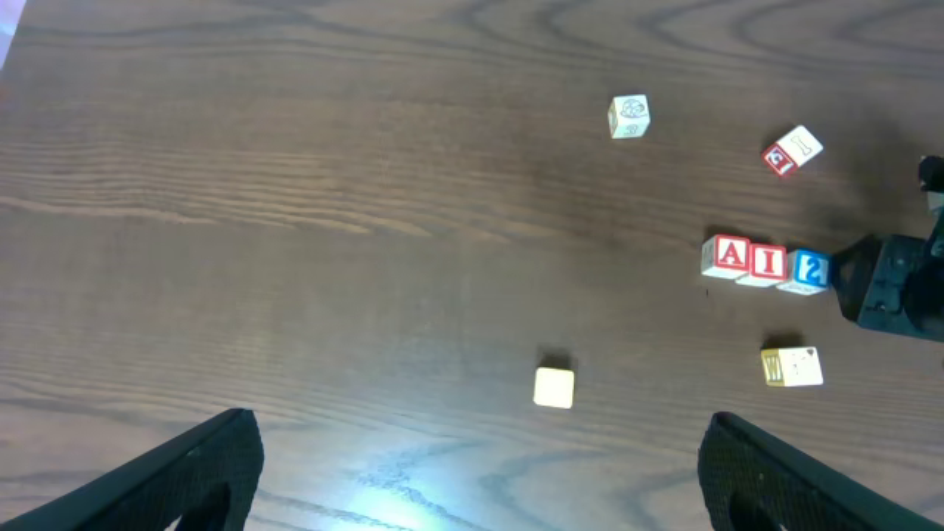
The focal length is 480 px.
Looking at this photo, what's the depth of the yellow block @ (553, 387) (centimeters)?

39.3 centimeters

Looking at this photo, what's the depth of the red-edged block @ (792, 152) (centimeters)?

42.7 centimeters

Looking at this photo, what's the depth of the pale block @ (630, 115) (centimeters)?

44.4 centimeters

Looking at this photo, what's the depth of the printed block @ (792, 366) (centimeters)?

38.4 centimeters

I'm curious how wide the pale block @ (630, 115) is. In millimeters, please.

37 millimeters

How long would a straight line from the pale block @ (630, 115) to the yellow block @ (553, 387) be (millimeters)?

257 millimeters

